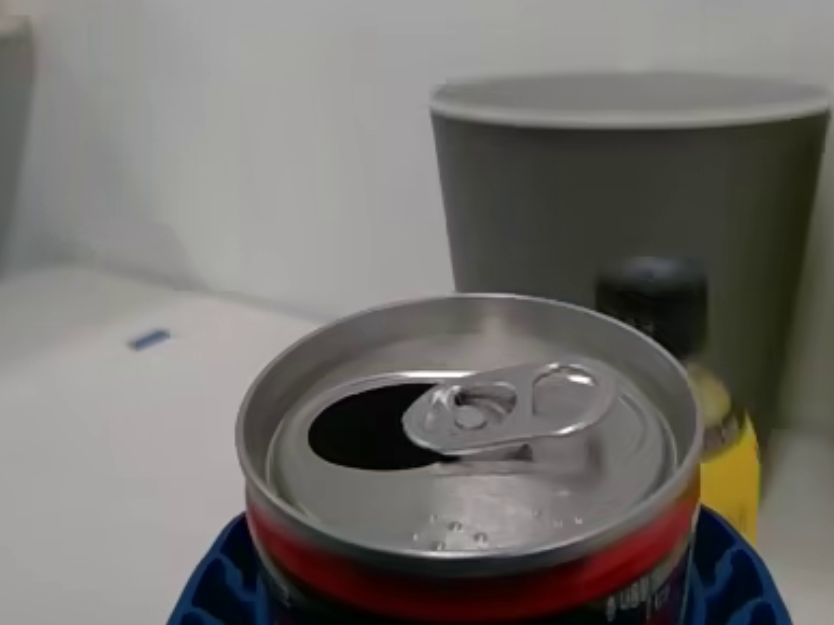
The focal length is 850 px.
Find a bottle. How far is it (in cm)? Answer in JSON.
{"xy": [669, 300], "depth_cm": 21.4}
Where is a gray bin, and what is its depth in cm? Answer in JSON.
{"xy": [550, 186], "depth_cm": 34.4}
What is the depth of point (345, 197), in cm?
66.5
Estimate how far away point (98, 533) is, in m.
0.45
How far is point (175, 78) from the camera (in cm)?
73.0
